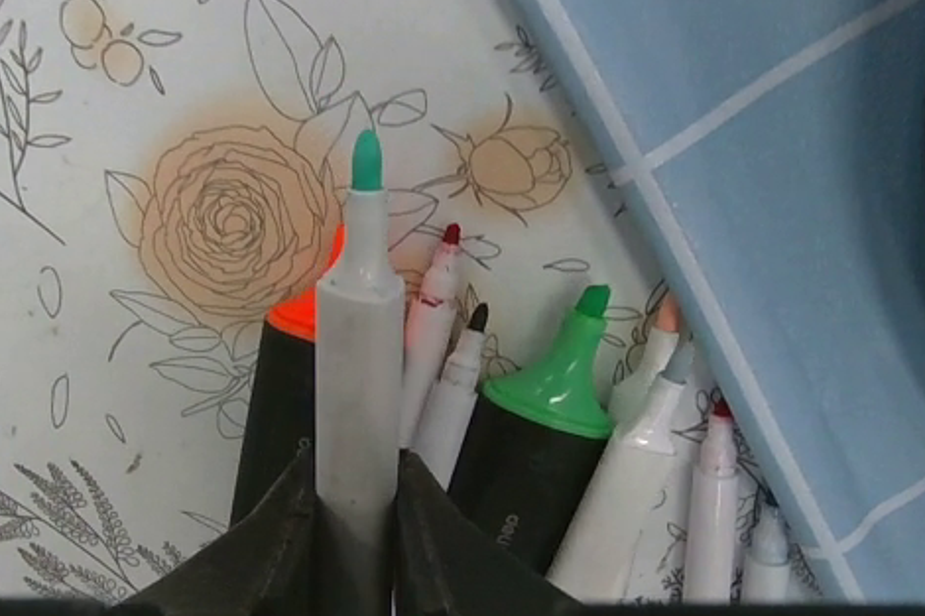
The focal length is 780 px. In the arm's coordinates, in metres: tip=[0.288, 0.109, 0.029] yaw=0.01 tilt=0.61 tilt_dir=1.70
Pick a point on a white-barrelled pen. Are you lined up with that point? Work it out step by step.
White-barrelled pen: pixel (357, 382)
Going straight down, the gripper lands at: (357, 470)
Gap right in the picture: about 0.003 m
Gap up in the picture: about 0.029 m
Picture right, in the arm's axes = (cos(yaw), sin(yaw)) = (cos(0.01), sin(0.01)) = (1.000, 0.010)
Picture up, in the arm's axes = (-sin(yaw), cos(yaw)) = (-0.010, 1.000)
Move = gap right * picture right + gap up * picture up = 0.003 * (1.000, 0.010) + 0.029 * (-0.010, 1.000) = (0.003, 0.029) m
Goal = tip + move = (0.288, 0.109) + (0.003, 0.029) = (0.291, 0.138) m
Length of the move = sqrt(0.003^2 + 0.029^2) = 0.029 m
Lined up (within 0.02 m)? 0.029 >= 0.02, so no
